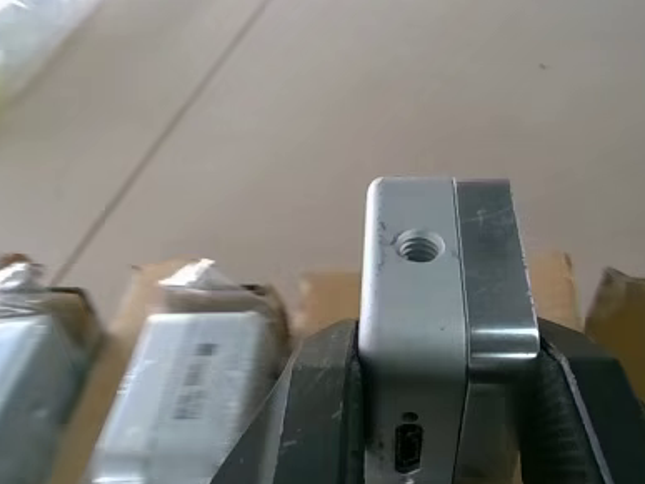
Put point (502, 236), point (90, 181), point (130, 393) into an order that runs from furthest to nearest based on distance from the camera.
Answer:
point (90, 181) → point (130, 393) → point (502, 236)

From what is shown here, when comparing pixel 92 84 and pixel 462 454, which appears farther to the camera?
pixel 92 84

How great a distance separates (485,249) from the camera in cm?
9.0

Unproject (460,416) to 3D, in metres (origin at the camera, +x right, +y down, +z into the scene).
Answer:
(0.018, 0.023, 0.083)

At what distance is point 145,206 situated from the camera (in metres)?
0.254

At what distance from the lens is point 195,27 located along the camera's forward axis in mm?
369

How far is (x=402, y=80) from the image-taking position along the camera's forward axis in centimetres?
29.6

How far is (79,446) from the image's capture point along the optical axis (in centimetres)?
12.9

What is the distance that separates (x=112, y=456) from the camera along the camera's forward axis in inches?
4.35

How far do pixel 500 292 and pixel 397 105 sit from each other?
207 millimetres

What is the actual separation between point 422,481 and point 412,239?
0.036m

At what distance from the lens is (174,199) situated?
254 millimetres

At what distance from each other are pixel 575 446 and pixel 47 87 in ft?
1.101

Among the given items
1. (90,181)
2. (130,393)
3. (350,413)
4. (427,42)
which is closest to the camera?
(350,413)

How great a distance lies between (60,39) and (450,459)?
0.337 meters

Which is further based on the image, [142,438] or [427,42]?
[427,42]

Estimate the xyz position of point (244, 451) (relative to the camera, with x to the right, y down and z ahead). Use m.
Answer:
(-0.008, 0.022, 0.067)

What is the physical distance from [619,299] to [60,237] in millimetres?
196

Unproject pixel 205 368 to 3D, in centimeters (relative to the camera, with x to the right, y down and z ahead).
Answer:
(-2.2, 2.4, 12.2)

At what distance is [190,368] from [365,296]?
50 mm

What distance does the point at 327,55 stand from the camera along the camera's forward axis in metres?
0.324

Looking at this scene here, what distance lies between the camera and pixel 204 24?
371mm

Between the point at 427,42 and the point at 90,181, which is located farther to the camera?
the point at 427,42
